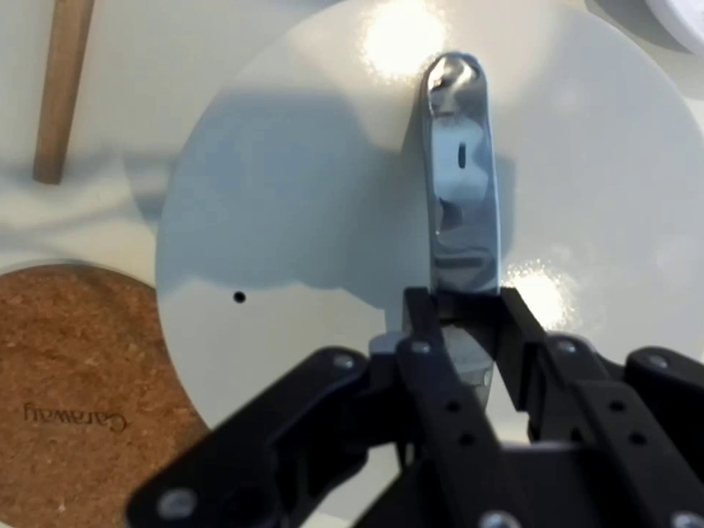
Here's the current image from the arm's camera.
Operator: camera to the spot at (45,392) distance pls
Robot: 320 mm
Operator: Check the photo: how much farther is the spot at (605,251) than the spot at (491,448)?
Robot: 96 mm
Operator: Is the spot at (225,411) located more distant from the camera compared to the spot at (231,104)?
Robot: yes
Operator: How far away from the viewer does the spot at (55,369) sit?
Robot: 316 mm
